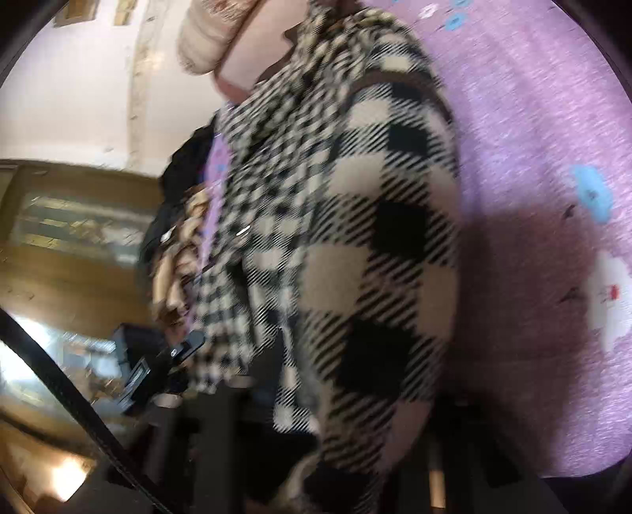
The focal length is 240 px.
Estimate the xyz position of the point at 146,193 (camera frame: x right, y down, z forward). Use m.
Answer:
(-1.008, -0.477, 1.172)

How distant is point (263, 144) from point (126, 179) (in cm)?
138.5

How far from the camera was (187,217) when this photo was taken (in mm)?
681

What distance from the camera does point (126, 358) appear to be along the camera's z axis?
219 mm

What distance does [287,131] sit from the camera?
0.252 meters

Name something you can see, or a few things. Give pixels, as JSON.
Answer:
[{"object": "wooden cabinet", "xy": [66, 245]}, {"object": "pale wall", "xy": [79, 79]}]

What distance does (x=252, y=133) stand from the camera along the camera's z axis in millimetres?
308

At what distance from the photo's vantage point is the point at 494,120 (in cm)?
6.0

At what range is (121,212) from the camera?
1.068m

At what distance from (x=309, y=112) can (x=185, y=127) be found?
3.808 feet

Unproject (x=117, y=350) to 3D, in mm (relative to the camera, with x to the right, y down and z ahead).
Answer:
(-237, 96, 213)

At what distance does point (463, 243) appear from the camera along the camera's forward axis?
71mm

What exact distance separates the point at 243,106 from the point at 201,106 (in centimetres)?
76.5

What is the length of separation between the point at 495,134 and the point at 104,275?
58.57 inches

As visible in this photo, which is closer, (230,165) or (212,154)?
(230,165)

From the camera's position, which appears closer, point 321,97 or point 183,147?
point 321,97

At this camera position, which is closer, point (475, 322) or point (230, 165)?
point (475, 322)

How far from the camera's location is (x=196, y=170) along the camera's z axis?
2.757ft
